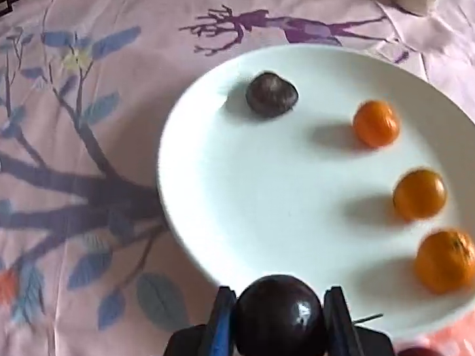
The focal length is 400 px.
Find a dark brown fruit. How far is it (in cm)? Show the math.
Position in the image: (271, 94)
Edges: (249, 107), (290, 83)
Apparent size = √((290 − 249)² + (107 − 83)²) = 48 px
True size ≈ 3.8 cm
Depth = focal length × true size / apparent size = 400 × 3.8 / 48 = 31.7 cm
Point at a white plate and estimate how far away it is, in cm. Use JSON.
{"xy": [251, 199], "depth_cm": 27.1}
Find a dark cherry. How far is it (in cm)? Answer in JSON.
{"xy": [279, 330], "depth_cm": 10.7}
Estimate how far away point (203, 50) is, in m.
0.364
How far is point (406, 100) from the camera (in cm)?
33.5
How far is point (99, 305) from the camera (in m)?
0.220
